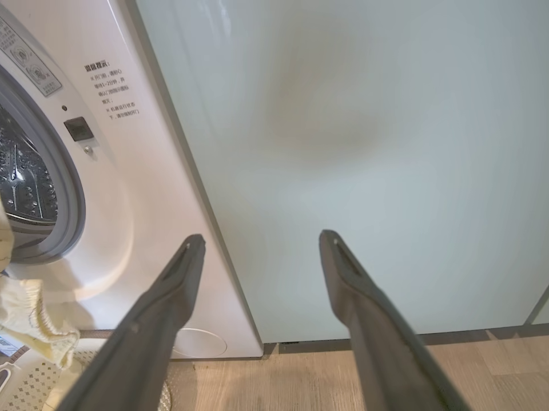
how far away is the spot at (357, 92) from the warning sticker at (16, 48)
Roughly 30.0 centimetres

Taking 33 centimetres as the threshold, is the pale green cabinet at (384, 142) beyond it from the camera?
No

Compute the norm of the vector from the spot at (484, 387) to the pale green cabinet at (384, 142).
Roughly 47.8 centimetres

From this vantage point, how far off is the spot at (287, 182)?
Roughly 28.8 centimetres

